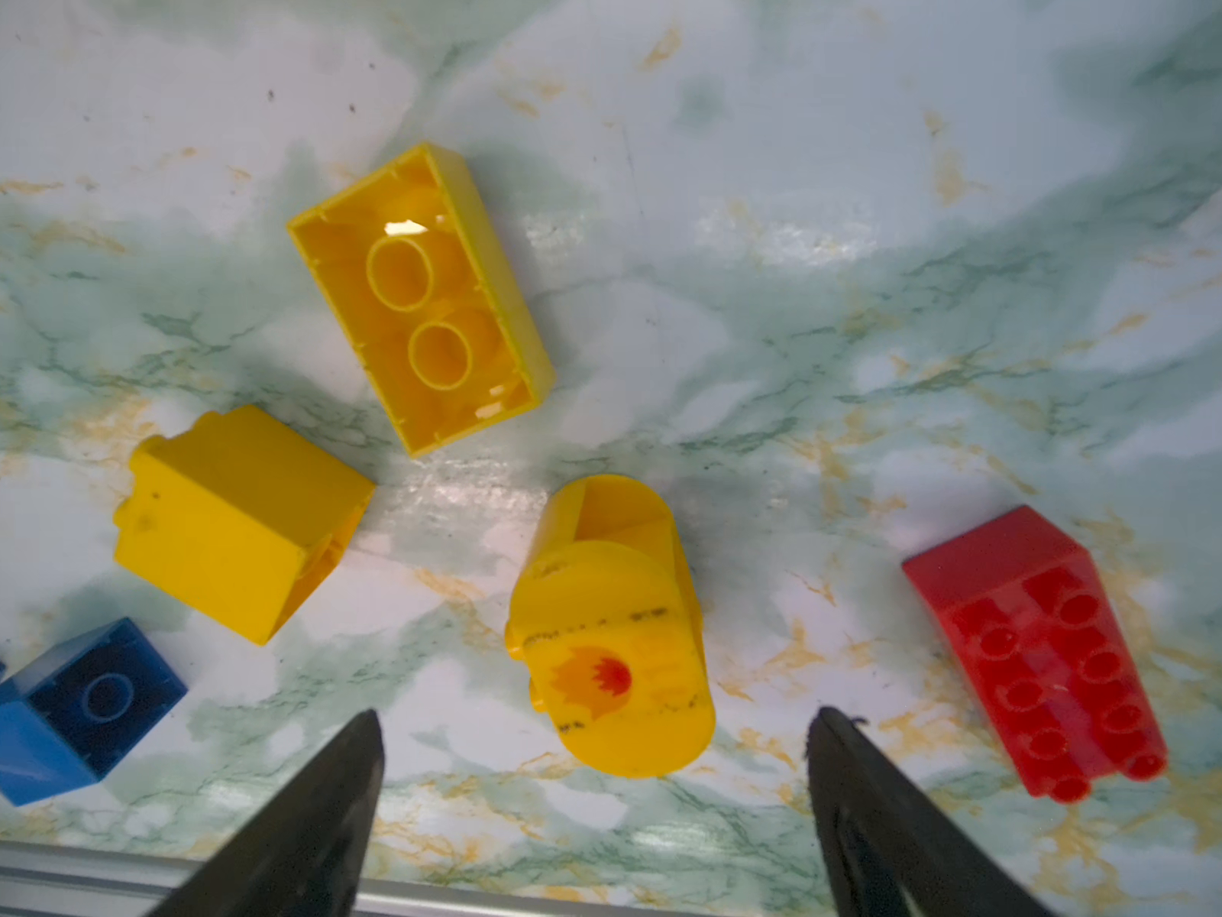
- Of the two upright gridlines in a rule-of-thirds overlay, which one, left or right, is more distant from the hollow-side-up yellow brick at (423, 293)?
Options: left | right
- right
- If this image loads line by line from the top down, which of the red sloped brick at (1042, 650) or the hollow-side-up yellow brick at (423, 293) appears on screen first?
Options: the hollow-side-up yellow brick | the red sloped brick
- the hollow-side-up yellow brick
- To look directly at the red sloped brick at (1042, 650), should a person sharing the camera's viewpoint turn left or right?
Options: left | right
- right
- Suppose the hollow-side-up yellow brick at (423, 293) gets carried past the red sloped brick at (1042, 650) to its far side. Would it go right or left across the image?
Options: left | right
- right
